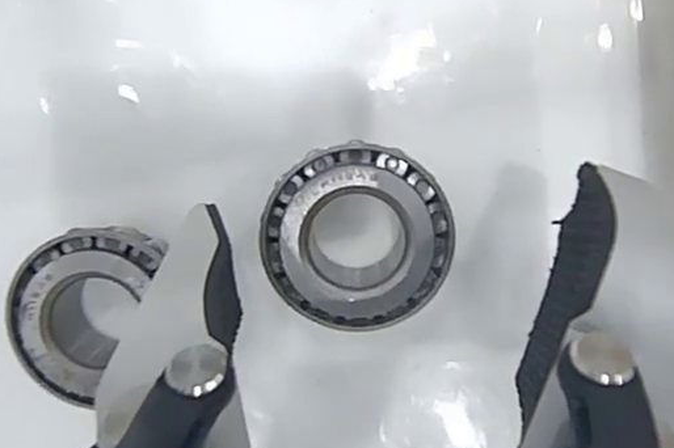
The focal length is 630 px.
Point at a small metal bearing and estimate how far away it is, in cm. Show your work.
Position in the image: (356, 235)
Edge pixels: (264, 215), (451, 257)
Apparent span = sqrt((451 - 264)^2 + (257 - 215)^2) = 192 px
Physical span: about 3.7 cm
Distance from the camera = focal length * physical span / apparent span = 630 * 3.7 / 192 = 12.1 cm
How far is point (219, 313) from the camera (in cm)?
10.3
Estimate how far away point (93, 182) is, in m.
0.135
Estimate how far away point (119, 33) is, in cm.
13.0
